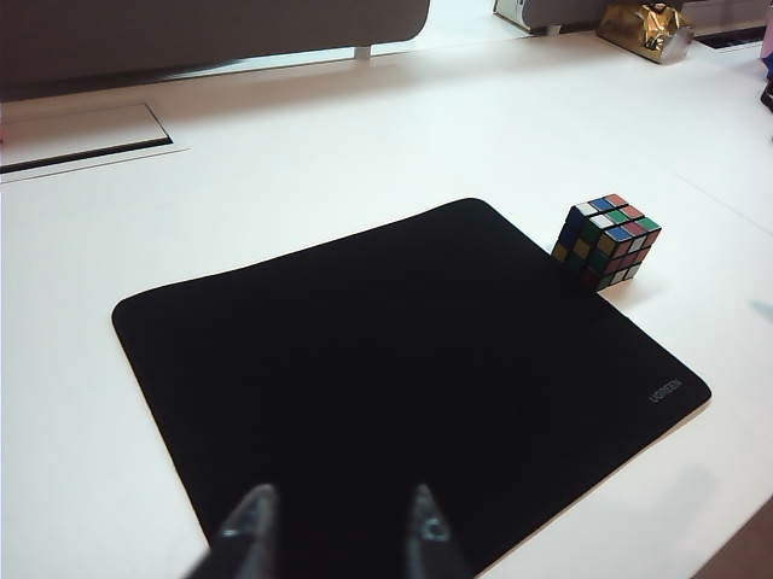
Someone says the gold-coloured package is farther from the camera than the cube at column 605, row 241. Are they right? -> yes
If rows were numbered upward starting from the bottom edge, which of the cube at column 605, row 241 or the gold-coloured package would be in a higher-numbered row? -> the gold-coloured package
Reading the picture upward from its lower edge, which comes last, the gold-coloured package or the cube at column 605, row 241? -> the gold-coloured package
With one ping from a sonar on the camera, would it pick up the echo off the cube at column 605, row 241 after the one off the gold-coloured package? -> no
